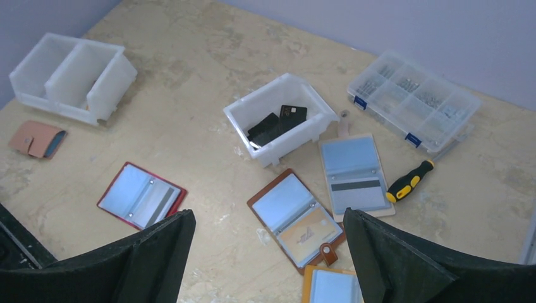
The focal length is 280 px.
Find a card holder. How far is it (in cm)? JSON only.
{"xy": [304, 230], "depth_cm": 46.4}
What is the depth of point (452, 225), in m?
0.45
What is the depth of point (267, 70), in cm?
63.1
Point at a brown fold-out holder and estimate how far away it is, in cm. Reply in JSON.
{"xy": [38, 138], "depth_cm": 60.7}
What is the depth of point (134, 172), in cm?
55.9
